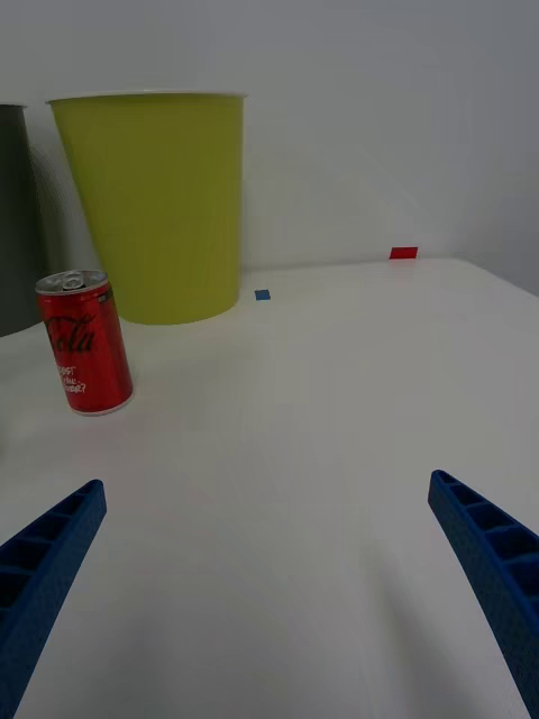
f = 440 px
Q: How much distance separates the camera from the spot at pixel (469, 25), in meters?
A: 0.566 m
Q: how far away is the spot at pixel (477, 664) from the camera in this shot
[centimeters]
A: 18.4 cm
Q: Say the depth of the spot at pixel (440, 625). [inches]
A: 7.8 in
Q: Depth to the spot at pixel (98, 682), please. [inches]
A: 7.2 in
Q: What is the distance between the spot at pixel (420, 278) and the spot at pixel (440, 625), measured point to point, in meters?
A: 0.515 m
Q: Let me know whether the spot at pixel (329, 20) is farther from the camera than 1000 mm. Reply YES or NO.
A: NO
